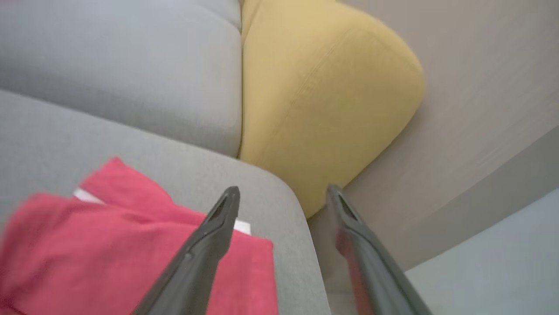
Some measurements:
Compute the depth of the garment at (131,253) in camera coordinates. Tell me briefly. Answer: The garment at (131,253) sits about 149mm away.
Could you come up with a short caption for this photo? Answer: A gripper reaches toward a crumpled piece of fabric on a sofa.
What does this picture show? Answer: It shows a pinkish-red cloth lying on a grey sofa with a yellow cushion behind it, and two dark gripper fingers in the foreground.
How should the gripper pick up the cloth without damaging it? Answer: Pinch a raised fold gently between the two fingers and lift slowly so the fabric doesn't snag or stretch.
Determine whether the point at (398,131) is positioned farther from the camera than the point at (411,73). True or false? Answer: true
